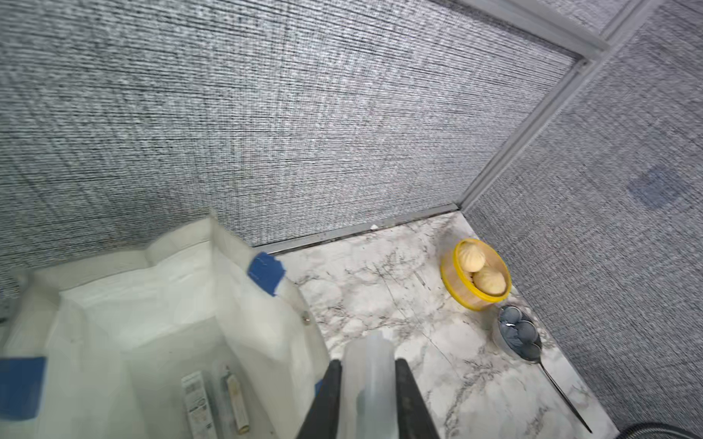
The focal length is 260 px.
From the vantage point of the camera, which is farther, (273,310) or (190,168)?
(190,168)

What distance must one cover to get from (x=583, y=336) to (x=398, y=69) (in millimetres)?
767

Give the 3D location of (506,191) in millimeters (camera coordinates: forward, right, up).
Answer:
(758, 468, 78)

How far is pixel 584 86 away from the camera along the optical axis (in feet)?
1.891

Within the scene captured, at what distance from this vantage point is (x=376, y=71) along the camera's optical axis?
386 mm

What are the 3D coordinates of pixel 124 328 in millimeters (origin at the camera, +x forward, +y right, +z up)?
(315, -272, -123)

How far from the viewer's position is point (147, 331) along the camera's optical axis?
34.7 cm

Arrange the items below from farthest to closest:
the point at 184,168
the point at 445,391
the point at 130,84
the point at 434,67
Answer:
the point at 445,391 → the point at 434,67 → the point at 184,168 → the point at 130,84

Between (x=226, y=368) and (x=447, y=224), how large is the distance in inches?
25.13

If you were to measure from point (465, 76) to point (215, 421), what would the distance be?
647mm

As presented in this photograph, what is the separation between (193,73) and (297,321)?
0.905ft

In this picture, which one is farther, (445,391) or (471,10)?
(445,391)

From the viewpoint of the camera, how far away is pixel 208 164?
14.84 inches

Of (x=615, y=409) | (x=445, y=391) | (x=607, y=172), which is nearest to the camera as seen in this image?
(x=445, y=391)

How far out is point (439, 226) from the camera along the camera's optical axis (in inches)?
29.44

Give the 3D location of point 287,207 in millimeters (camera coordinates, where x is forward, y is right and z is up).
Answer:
(520, -126, 21)

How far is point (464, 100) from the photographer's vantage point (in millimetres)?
520

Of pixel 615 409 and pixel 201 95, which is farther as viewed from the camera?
pixel 615 409

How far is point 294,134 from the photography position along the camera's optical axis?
405 millimetres

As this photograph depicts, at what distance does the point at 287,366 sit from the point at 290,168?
0.287 meters

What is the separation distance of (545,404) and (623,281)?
1.037 feet

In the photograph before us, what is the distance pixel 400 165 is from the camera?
590 mm

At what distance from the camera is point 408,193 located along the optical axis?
69.0cm
